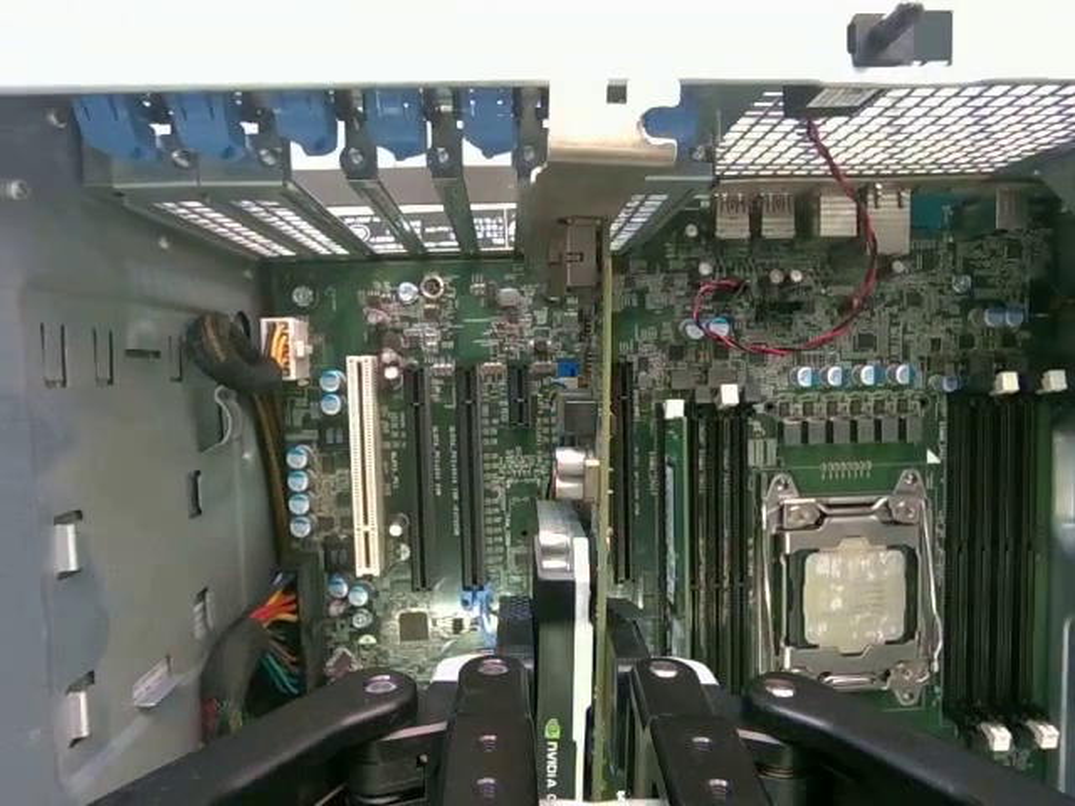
Set the gripper width for the bare CPU socket near (852,586): how wide is it? Roughly is fine. The true width of the bare CPU socket near (852,586) is 0.04m.
Say the depth of the gpu near (563,605). Roughly is fine. The camera's distance to the gpu near (563,605) comes out to 0.13m.
How far from the camera would you say the bare CPU socket near (852,586) is? Roughly is fine. From where the picture was taken, the bare CPU socket near (852,586) is about 0.27m away.
